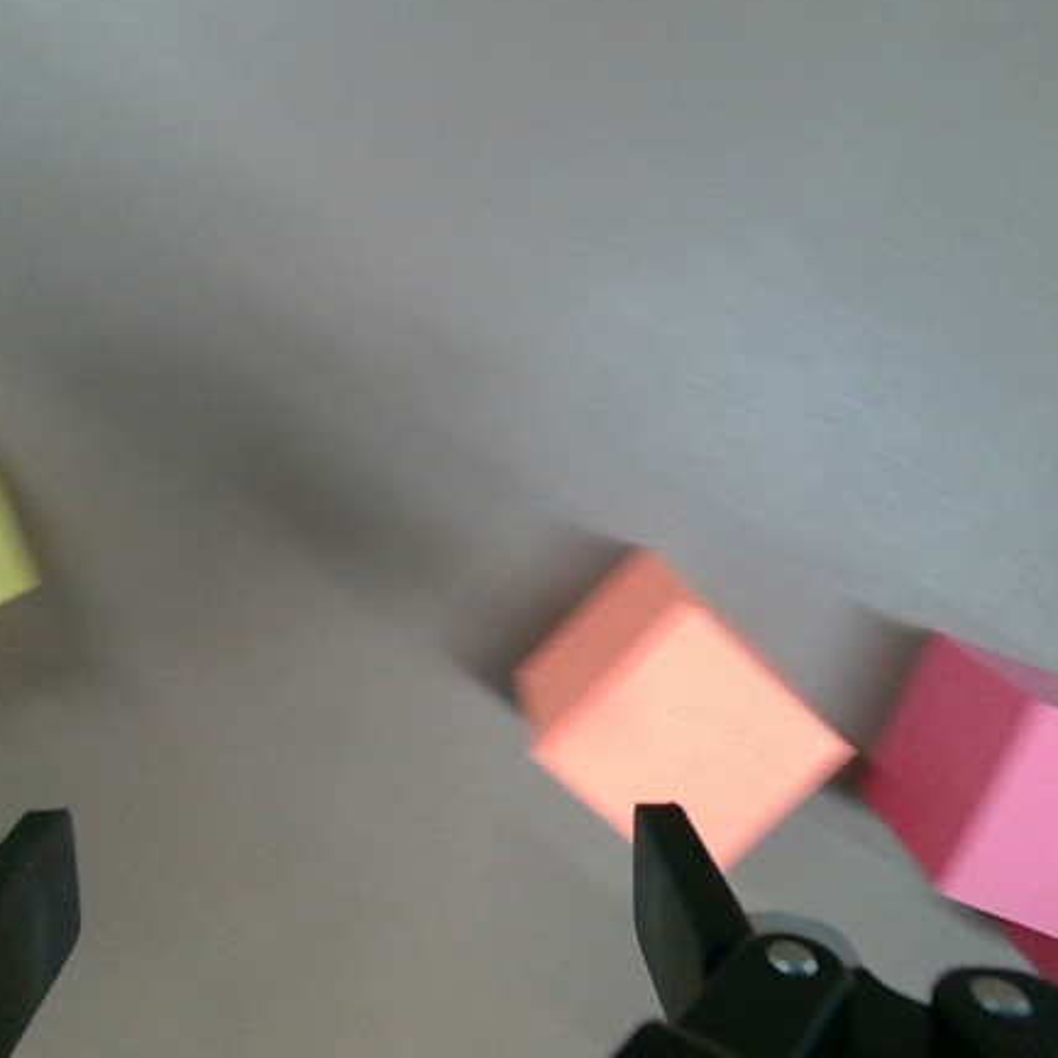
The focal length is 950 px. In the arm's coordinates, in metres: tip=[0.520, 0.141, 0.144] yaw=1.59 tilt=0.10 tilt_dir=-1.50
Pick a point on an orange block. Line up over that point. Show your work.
Orange block: pixel (648, 704)
Going straight down, the gripper lands at: (425, 603)
Error right in the image ≈ 0.063 m
Error up in the image ≈ -0.010 m
Image right, in the arm's axes = (cos(yaw), sin(yaw)) = (cos(1.59), sin(1.59)) = (-0.019, 1.000)
Image up, in the arm's axes = (-sin(yaw), cos(yaw)) = (-1.000, -0.019)
Move = error right · image right + error up · image up = 0.063 · (-0.019, 1.000) + (-0.010) · (-1.000, -0.019) = (0.009, 0.063) m
Target = tip + move = (0.520, 0.141) + (0.009, 0.063) = (0.529, 0.204) m
Length of the move = √(0.009² + 0.063²) = 0.064 m
Lined up before moving (within 0.02 m)? 0.064 ≥ 0.02, so no
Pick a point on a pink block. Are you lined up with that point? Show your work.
Pink block: pixel (1039, 800)
Going straight down, the gripper lands at: (425, 603)
Error right in the image ≈ 0.162 m
Error up in the image ≈ -0.035 m
Image right, in the arm's axes = (cos(yaw), sin(yaw)) = (cos(1.59), sin(1.59)) = (-0.019, 1.000)
Image up, in the arm's axes = (-sin(yaw), cos(yaw)) = (-1.000, -0.019)
Move = error right · image right + error up · image up = 0.162 · (-0.019, 1.000) + (-0.035) · (-1.000, -0.019) = (0.032, 0.163) m
Target = tip + move = (0.520, 0.141) + (0.032, 0.163) = (0.552, 0.304) m
Length of the move = √(0.032² + 0.163²) = 0.166 m
Lined up (within 0.02 m)? 0.166 ≥ 0.02, so no
